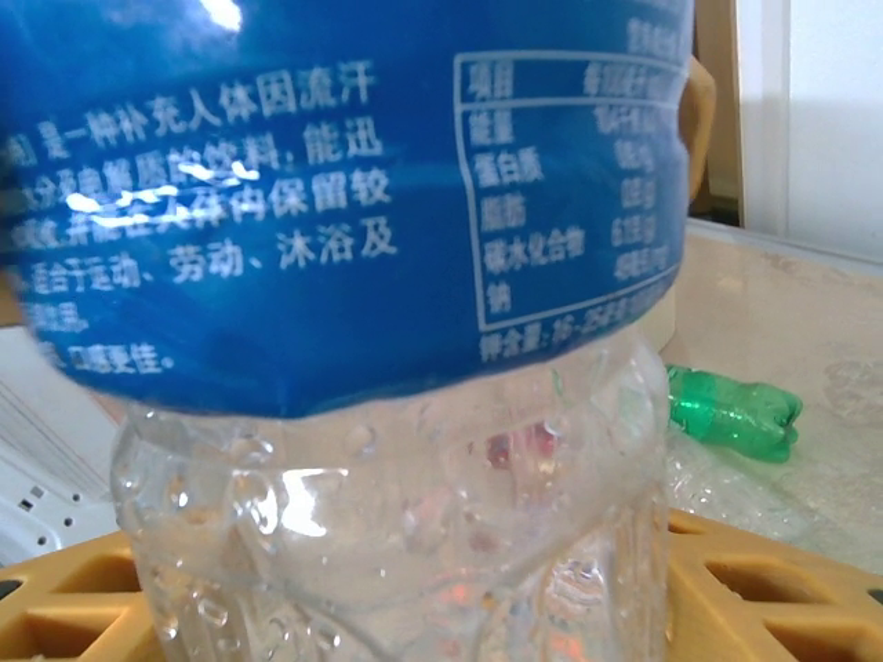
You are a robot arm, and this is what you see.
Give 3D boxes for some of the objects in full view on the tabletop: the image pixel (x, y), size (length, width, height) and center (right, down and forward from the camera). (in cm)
green plastic bottle: [756, 421]; [9.6, 4.8, 5.7]; [24.0, 7.6, 45.3] cm

